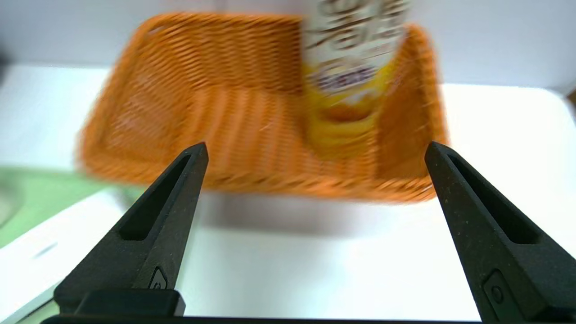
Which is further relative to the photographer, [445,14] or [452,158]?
[445,14]

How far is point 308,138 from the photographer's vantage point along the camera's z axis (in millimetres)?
322

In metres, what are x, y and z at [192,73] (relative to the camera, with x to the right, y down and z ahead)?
(-0.121, -0.114, 0.361)

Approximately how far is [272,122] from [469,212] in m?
0.285

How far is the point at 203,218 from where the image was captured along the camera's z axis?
303mm

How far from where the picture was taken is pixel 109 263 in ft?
0.233

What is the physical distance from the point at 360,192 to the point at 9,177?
1.255ft

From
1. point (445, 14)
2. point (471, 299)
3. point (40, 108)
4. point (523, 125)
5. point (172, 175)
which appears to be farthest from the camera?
point (40, 108)

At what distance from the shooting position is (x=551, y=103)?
0.365 metres

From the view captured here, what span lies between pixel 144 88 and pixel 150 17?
10.0cm

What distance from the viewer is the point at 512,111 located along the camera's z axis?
0.362 metres

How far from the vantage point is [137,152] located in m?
0.283

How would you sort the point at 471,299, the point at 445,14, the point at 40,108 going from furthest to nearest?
the point at 40,108 > the point at 445,14 > the point at 471,299

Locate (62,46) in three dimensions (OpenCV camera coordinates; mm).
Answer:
(-312, -163, 397)

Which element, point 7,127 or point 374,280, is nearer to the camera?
point 374,280

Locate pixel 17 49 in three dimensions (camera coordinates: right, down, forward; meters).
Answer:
(-0.389, -0.165, 0.416)

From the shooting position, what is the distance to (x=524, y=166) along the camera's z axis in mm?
323

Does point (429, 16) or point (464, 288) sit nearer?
point (464, 288)

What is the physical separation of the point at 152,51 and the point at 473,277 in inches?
13.42

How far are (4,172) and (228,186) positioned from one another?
0.294 meters

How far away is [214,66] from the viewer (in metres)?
0.358

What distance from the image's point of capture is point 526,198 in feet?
0.999

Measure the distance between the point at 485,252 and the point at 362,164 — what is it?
247 mm
